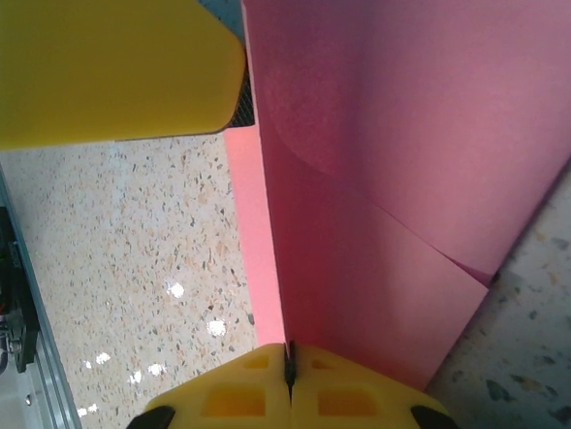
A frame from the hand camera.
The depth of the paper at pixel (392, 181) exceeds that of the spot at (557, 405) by 21 mm.
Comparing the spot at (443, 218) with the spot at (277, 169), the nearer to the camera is the spot at (443, 218).
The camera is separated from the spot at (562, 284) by 61 mm.
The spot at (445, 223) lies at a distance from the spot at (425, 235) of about 5 mm.
